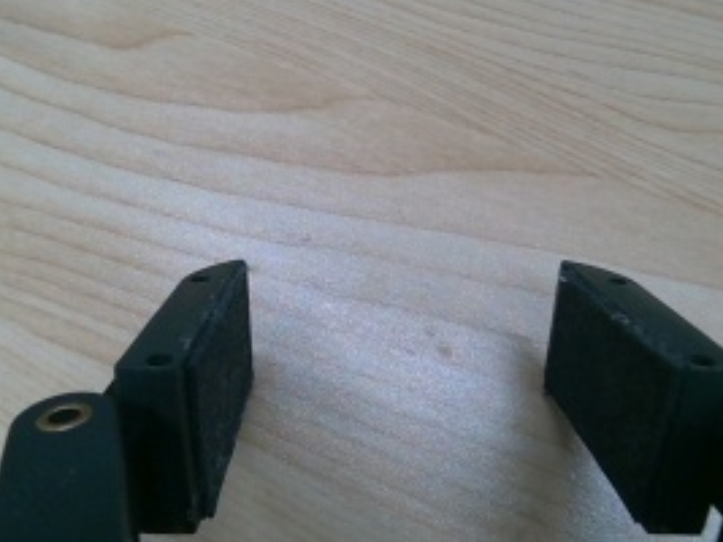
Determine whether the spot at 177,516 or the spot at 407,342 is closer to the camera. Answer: The spot at 177,516
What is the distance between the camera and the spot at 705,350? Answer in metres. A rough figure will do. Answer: 0.07m
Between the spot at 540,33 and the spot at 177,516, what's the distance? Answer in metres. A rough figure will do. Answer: 0.15m
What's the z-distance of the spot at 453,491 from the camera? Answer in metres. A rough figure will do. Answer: 0.10m
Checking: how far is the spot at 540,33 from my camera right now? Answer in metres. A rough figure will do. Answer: 0.16m
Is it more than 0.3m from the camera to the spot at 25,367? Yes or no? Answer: No
